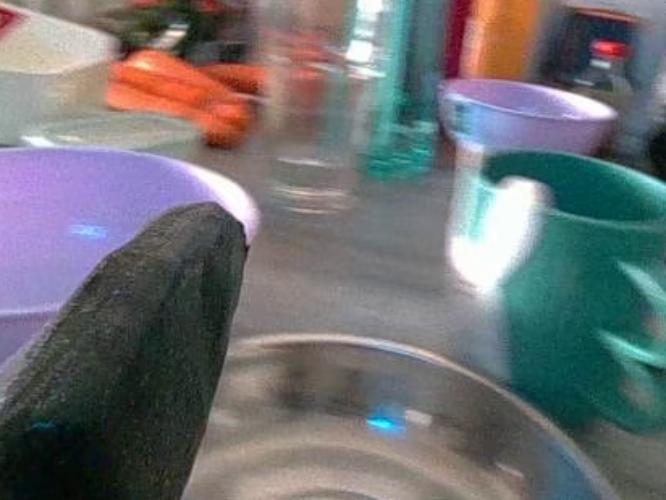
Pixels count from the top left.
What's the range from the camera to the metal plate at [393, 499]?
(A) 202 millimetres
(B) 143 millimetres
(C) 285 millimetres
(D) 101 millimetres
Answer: (A)
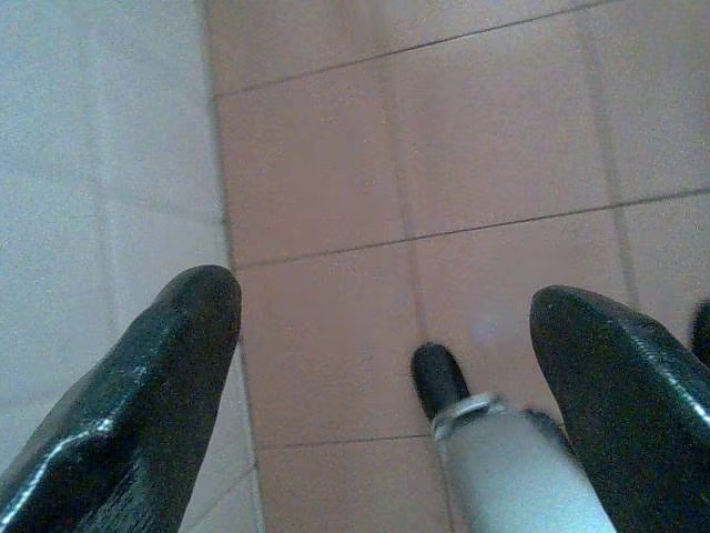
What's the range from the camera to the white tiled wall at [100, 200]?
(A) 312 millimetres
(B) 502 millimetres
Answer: (B)
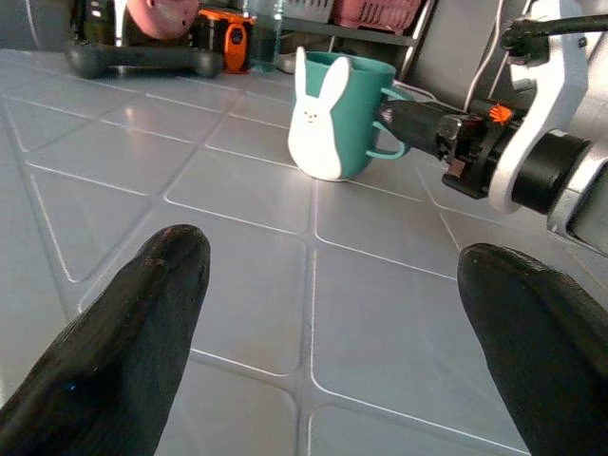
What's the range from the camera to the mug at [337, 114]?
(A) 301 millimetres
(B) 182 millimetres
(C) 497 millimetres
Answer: (A)
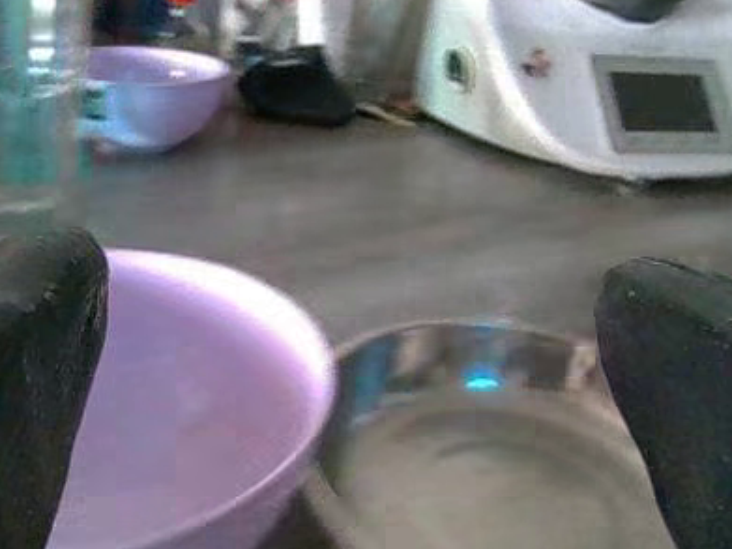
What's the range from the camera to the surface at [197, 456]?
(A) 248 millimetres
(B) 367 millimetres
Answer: (A)
